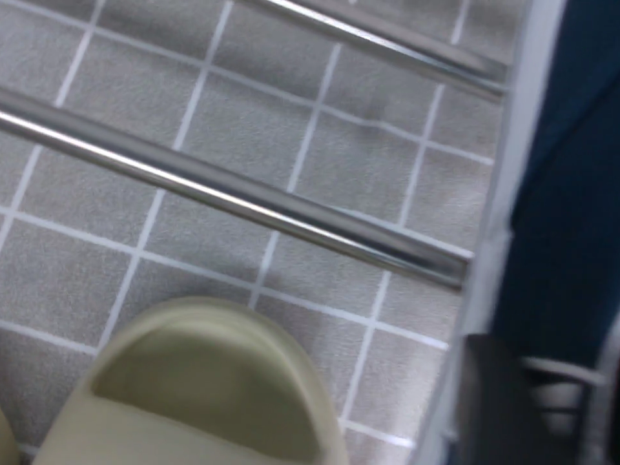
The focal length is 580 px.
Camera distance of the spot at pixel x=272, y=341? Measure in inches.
7.9 in.

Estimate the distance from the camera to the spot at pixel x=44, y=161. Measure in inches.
9.0 in.

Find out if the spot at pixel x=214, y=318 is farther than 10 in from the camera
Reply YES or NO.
NO.

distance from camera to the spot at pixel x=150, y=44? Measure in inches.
9.4 in.

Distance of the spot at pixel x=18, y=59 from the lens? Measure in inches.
9.2 in.

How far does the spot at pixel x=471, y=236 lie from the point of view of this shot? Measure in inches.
9.3 in.

